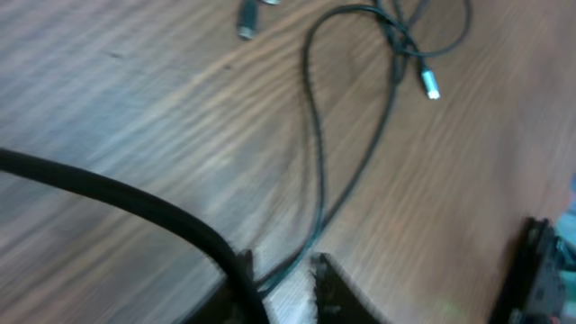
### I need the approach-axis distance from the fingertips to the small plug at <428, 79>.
About 8.6 in.

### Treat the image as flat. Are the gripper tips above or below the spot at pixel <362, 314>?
In the image, the gripper tips are above the spot at pixel <362, 314>.

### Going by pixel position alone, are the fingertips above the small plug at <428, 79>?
No.

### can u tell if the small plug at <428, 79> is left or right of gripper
Hmm, right.

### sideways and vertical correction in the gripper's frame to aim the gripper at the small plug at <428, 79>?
The gripper should go 5.4 in right and 0.8 in up.

